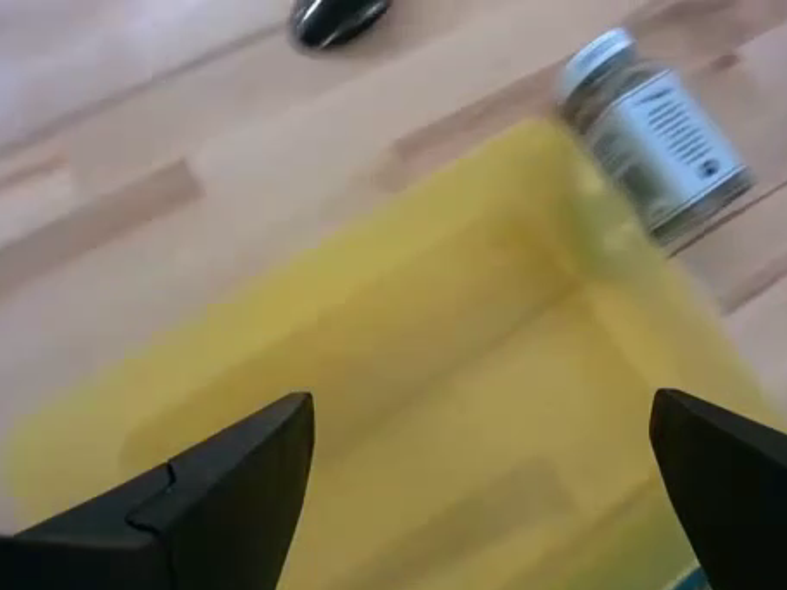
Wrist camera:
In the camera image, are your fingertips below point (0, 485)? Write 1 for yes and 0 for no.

0

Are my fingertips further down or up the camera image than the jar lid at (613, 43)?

down

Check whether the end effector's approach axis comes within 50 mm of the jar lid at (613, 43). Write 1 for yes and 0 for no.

0

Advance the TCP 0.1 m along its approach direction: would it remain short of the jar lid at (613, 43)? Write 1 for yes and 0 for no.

1

